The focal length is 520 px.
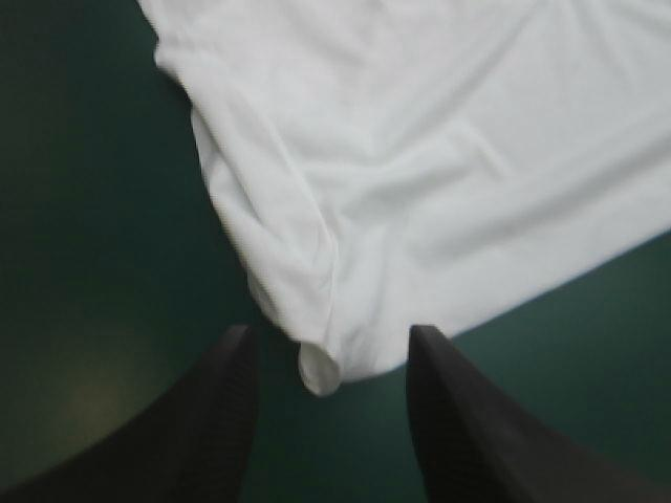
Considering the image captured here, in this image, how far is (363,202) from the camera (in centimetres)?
31.6

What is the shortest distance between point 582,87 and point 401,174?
0.138 meters

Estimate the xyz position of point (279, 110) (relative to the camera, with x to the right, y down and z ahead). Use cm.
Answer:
(-3.2, -7.1, 31.8)

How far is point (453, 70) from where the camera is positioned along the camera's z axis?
346 mm

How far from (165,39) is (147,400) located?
0.225 m

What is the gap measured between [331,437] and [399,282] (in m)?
0.097

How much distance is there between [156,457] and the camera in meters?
0.068

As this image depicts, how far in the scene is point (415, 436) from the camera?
0.110m

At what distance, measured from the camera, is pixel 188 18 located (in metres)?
0.345

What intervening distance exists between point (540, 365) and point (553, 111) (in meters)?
0.163

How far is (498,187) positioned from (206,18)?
0.724ft

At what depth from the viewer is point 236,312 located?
0.307 meters

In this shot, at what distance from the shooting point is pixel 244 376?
103 millimetres

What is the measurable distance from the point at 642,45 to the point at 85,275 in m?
0.390

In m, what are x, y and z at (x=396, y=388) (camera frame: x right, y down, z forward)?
(0.038, 0.095, 0.304)

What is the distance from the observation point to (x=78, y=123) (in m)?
0.327

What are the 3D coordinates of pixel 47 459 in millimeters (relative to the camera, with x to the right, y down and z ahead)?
(-155, 129, 287)

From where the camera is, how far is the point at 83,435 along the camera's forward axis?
0.290 meters
